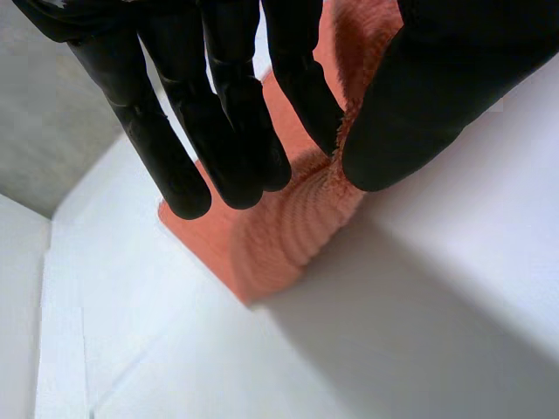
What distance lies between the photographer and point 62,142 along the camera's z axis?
0.656 m

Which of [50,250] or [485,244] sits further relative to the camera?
[50,250]

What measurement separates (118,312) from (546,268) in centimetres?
34.4

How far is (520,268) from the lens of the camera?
0.607 ft

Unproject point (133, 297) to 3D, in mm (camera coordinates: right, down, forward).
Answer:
(-143, 83, 332)

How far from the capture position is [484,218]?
207 millimetres

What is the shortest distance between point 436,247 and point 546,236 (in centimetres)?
5.6

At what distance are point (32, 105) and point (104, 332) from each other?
0.499m

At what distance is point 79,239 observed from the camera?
49.5 centimetres

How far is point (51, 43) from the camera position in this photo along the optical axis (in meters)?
0.588

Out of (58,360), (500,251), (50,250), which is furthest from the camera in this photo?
(50,250)

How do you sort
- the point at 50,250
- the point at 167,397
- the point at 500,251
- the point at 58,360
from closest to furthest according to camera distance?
the point at 500,251, the point at 167,397, the point at 58,360, the point at 50,250

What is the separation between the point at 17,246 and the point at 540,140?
0.660 m

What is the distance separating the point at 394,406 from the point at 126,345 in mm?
232

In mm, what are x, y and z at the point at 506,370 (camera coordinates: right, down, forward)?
(110, 77, 166)

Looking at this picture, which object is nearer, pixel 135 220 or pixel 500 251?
pixel 500 251

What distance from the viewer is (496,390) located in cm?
16.4

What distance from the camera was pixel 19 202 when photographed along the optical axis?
2.156ft

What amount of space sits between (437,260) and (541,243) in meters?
0.054

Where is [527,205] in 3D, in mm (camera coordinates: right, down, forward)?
(145, -4, 200)

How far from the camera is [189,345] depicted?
0.863 feet

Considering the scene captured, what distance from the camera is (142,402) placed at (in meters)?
0.259

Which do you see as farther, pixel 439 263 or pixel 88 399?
pixel 88 399
